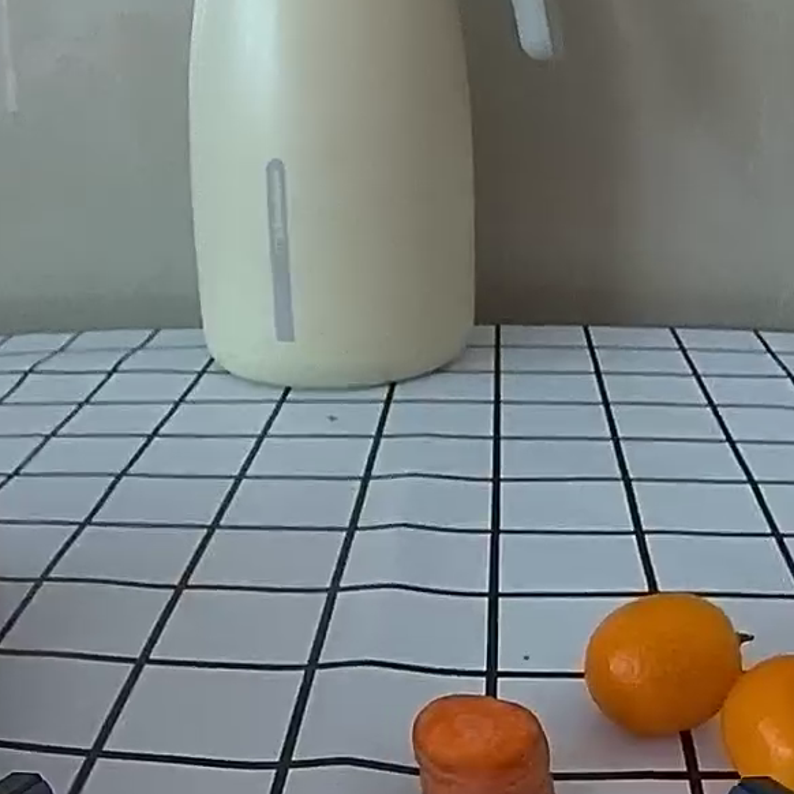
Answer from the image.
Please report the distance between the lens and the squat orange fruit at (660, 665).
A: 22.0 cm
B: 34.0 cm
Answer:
A
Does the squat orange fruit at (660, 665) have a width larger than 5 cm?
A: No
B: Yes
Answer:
A
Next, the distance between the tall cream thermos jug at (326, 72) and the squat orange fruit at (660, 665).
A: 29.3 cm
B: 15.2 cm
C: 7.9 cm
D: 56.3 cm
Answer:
A
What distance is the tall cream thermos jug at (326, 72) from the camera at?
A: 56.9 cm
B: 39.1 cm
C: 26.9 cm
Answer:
B
